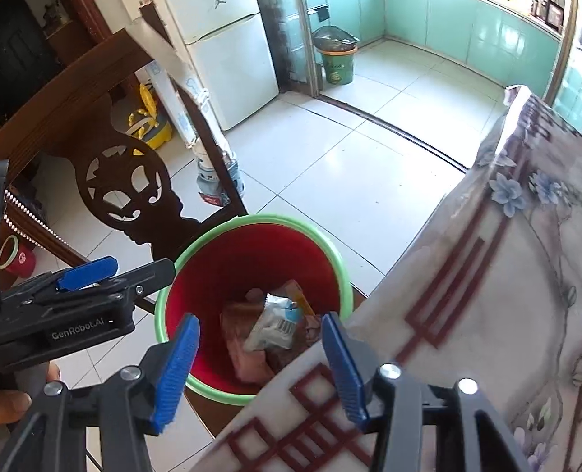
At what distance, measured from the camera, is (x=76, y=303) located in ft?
0.32

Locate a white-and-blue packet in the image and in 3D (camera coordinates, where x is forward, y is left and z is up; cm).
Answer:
(274, 322), at (33.3, 1.9, -10.7)

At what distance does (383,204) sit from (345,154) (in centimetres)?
34.4

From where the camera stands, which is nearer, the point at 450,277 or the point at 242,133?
the point at 450,277

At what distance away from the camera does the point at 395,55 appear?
1.88 m

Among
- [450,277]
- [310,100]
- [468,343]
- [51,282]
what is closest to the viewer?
[51,282]

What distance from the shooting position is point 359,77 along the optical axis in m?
1.71

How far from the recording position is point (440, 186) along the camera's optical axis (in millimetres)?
1166

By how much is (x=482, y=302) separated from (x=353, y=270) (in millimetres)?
829

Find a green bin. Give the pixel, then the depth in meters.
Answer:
(335, 63), 1.539 meters

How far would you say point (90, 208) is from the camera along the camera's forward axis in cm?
40.2

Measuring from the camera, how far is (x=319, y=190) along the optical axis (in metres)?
1.24

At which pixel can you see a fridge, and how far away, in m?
(227, 34), 1.124 m

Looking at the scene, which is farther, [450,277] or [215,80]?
[215,80]

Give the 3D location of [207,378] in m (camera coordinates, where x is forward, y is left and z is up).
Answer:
(0.299, 0.100, -0.177)

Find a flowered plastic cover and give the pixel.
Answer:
[511,304]

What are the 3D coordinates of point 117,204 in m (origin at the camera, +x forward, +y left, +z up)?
(0.454, 0.329, 0.065)

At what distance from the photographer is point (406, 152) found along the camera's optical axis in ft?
4.24

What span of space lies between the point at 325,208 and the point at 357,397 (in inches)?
44.81

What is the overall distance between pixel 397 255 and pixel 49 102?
1133 mm

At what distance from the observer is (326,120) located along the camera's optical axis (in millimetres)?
1484
